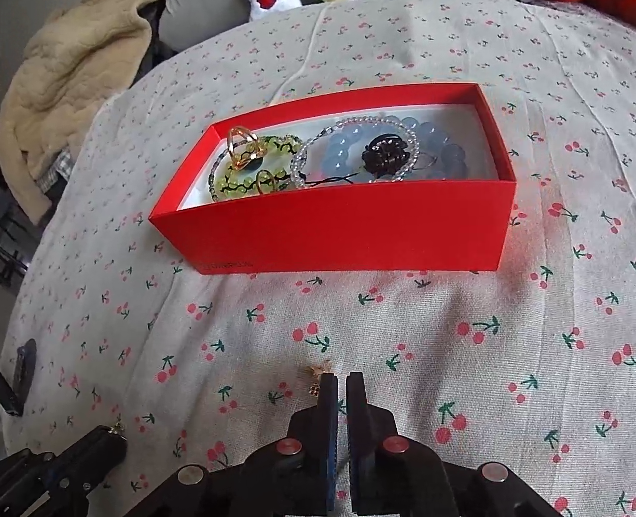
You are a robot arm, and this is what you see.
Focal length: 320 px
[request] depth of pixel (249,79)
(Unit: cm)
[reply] Pixel (249,79) sits about 35.7 cm away.
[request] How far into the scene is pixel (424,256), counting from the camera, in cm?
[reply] I'd estimate 14.3 cm.
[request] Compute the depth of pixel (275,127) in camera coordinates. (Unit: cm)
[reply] Maybe 20.1 cm.
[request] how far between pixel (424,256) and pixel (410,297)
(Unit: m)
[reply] That's roughly 0.021 m.
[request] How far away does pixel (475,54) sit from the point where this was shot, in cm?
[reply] That's 25.9 cm.
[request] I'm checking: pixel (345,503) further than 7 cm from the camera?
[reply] Yes.
